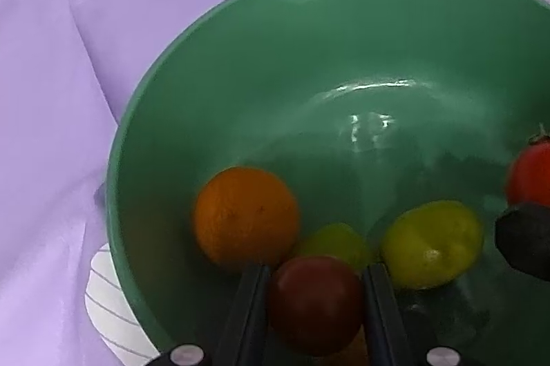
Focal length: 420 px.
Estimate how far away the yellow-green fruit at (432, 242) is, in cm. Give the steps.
Actual size ≈ 3.3 cm
Edges: (416, 207), (450, 282)
Size in the image = √((450 - 416)² + (282 - 207)²) = 82 px
Distance = focal length × actual size / size in the image = 420 × 3.3 / 82 = 16.9 cm
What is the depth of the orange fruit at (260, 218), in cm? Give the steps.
Actual size ≈ 4.4 cm
Edges: (191, 218), (300, 218)
Size in the image = 300 - 191 = 109 px
Distance = focal length × actual size / size in the image = 420 × 4.4 / 109 = 17.0 cm
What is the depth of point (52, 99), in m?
0.24
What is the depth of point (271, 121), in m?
0.21
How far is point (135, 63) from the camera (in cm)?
25.2
